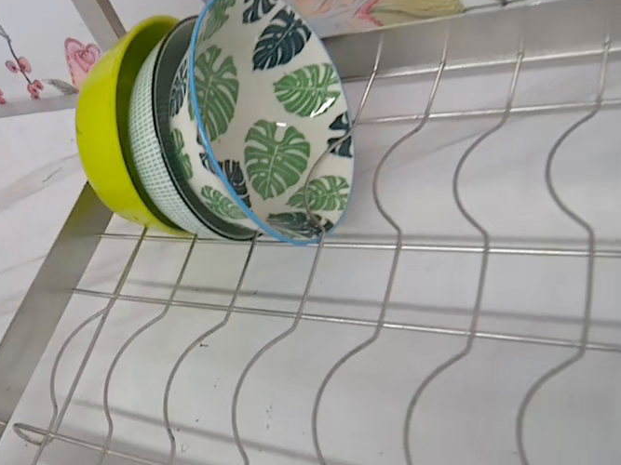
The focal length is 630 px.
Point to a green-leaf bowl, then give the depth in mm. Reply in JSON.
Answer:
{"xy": [270, 125], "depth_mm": 373}

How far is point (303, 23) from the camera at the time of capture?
35.1cm

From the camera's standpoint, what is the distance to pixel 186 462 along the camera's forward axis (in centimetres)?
31.0

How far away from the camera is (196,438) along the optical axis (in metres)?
0.316

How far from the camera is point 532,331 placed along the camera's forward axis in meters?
0.307

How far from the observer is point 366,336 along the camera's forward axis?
12.90 inches

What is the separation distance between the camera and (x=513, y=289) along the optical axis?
323mm

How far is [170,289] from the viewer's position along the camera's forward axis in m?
0.387

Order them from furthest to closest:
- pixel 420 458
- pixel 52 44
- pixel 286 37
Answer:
pixel 52 44 → pixel 286 37 → pixel 420 458

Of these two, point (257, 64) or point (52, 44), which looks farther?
point (52, 44)

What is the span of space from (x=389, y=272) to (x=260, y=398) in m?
0.094

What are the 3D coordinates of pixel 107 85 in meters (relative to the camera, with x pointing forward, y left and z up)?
(0.308, 0.104, 0.069)

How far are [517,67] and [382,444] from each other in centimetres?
22.3

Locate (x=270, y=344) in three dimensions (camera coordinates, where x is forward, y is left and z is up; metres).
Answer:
(0.336, 0.024, -0.057)

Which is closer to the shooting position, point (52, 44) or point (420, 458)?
point (420, 458)

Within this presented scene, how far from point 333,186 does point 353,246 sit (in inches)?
1.34

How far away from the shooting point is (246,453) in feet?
0.996

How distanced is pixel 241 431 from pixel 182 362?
2.35 inches
